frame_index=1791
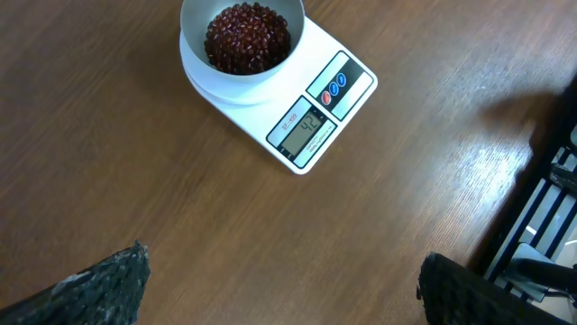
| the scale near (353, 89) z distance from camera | 34.9 centimeters |
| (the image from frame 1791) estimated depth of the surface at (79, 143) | 34.6 centimeters |
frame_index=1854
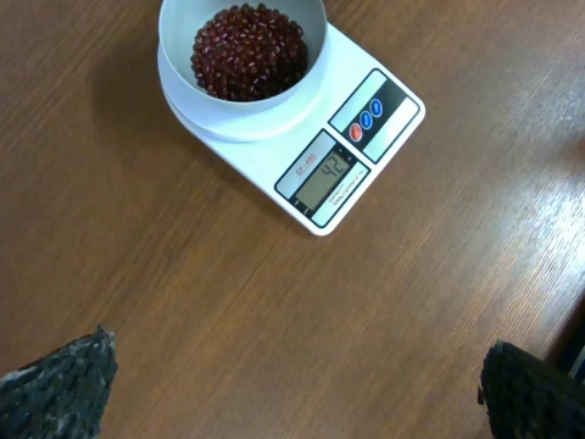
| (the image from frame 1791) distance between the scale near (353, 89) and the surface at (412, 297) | 25.2 centimeters |
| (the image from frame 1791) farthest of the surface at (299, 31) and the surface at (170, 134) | The surface at (170, 134) |
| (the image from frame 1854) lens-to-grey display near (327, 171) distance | 33.8 centimeters |
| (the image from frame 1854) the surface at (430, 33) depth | 37.5 centimeters |
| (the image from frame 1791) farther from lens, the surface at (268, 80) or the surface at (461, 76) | The surface at (461, 76) |
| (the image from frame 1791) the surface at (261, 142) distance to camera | 33.2 centimeters |
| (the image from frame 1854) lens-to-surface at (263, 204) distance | 35.4 centimeters |
